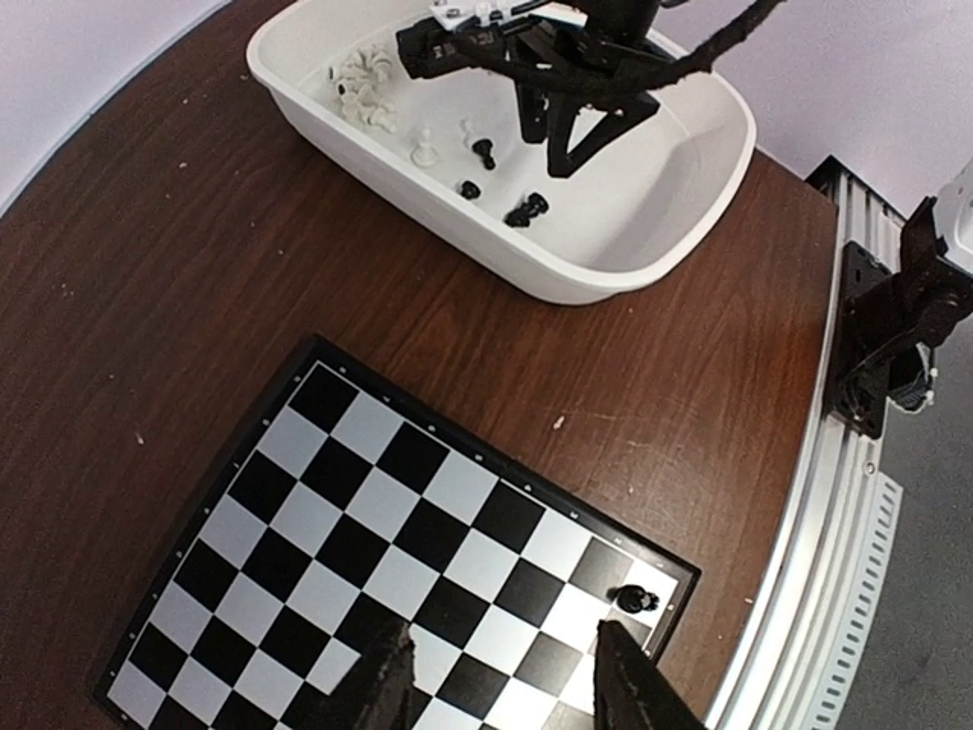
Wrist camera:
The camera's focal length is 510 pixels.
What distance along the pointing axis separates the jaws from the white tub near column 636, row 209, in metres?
That'd be 0.343 m.
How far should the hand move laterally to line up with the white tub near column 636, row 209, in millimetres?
104 mm to the right, approximately.
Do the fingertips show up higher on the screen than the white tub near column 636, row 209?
No.
